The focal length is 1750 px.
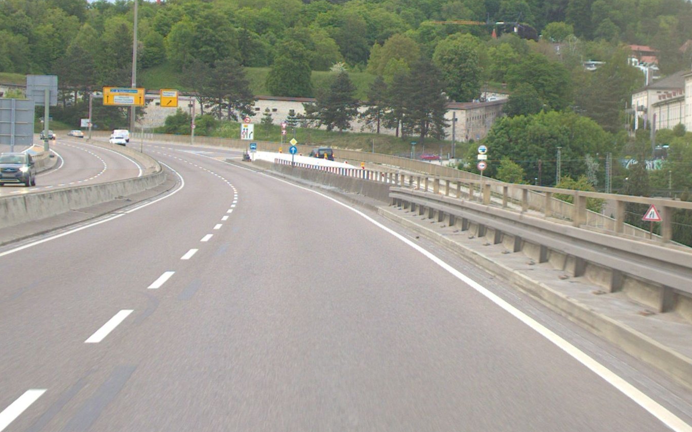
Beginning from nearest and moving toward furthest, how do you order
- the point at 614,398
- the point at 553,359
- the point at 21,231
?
the point at 614,398 < the point at 553,359 < the point at 21,231

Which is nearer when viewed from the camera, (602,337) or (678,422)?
(678,422)

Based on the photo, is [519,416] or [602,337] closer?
[519,416]

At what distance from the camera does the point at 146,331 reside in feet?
50.9

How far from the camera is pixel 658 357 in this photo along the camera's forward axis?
12977 millimetres

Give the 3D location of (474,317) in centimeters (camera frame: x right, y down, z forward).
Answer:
(127, 99, 1725)

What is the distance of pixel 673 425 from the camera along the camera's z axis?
10110 millimetres

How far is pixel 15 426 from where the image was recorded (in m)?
10.1

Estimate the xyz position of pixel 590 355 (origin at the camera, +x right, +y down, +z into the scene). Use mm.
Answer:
(1929, 1093, 13849)

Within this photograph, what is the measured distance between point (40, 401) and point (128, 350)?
9.71ft

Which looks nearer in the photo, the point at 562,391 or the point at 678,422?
the point at 678,422

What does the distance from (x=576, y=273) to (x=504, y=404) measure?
10528 mm

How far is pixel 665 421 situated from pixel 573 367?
108 inches

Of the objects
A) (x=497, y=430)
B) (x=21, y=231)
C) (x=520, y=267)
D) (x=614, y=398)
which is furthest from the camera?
(x=21, y=231)

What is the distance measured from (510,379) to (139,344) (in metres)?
3.63

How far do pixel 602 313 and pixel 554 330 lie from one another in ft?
1.70

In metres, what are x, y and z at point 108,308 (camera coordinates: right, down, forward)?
(-2.42, 0.94, 17.89)

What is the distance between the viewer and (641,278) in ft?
56.4

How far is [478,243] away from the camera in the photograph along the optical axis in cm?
2855

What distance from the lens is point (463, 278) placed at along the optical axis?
22659 mm

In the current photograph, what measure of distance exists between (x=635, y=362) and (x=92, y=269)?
39.9 feet

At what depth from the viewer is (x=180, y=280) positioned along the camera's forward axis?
22013mm

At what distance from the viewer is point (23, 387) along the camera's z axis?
38.8 feet
